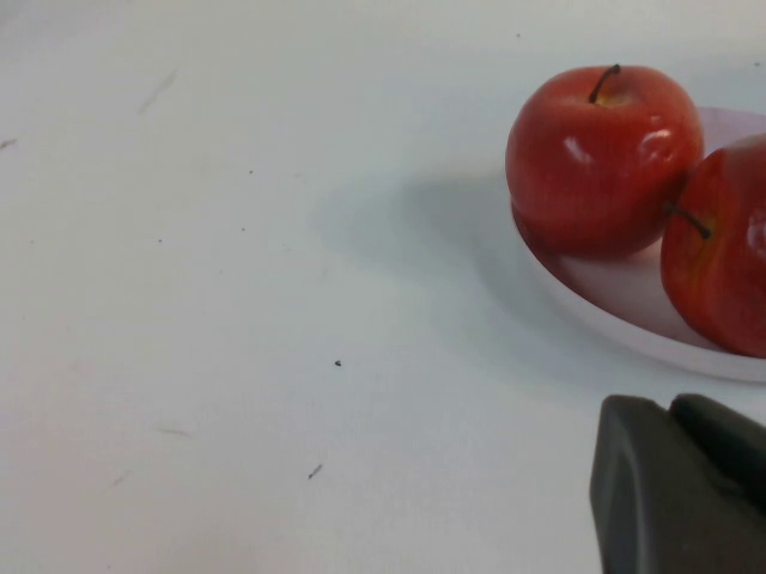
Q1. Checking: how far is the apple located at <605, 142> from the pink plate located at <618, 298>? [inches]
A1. Looks like 2.7 inches.

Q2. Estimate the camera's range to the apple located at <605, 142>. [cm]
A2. Its depth is about 27.8 centimetres.

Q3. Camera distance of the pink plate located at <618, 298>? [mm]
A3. The depth is 308 millimetres.

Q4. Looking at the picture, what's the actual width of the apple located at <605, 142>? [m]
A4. Approximately 0.075 metres.

